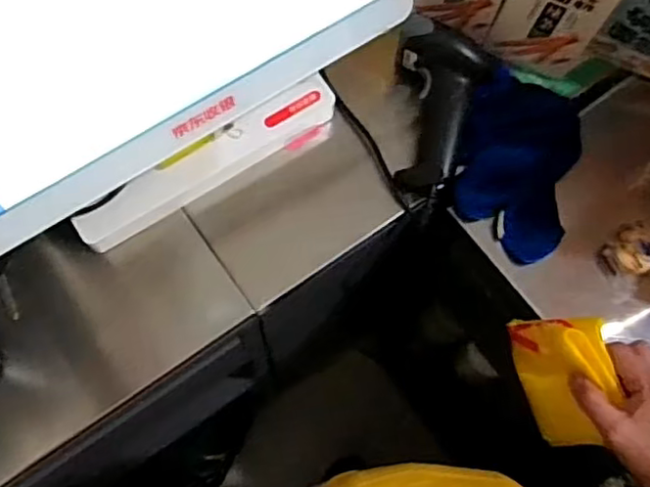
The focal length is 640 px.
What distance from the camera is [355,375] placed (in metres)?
1.229

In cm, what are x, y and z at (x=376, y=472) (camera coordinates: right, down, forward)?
(3.9, 17.4, 46.9)

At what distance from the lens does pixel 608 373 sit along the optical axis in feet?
1.655

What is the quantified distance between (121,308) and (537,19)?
0.546m

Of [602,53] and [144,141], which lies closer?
[144,141]

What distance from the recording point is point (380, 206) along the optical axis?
0.609m

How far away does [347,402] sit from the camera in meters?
1.245

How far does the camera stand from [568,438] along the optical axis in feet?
1.718

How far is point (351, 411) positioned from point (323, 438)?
8.5 cm

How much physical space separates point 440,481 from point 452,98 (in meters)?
0.330

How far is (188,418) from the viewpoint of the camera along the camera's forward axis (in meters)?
0.862

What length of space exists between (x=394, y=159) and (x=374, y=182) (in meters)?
0.034

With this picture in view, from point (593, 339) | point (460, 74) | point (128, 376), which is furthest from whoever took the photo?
point (128, 376)

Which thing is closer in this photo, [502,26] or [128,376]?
[502,26]

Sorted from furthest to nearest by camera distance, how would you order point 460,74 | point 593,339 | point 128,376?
1. point 128,376
2. point 460,74
3. point 593,339

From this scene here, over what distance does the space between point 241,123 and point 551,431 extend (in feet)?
1.241

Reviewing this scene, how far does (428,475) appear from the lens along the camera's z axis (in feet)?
1.501

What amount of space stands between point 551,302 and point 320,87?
285mm

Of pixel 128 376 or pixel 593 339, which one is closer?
pixel 593 339

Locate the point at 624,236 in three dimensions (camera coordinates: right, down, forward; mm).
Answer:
(266, -5, 570)

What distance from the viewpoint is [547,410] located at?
0.535 meters

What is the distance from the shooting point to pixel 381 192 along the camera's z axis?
0.604 m

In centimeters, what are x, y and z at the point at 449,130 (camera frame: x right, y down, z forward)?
(11.2, -10.0, 58.0)
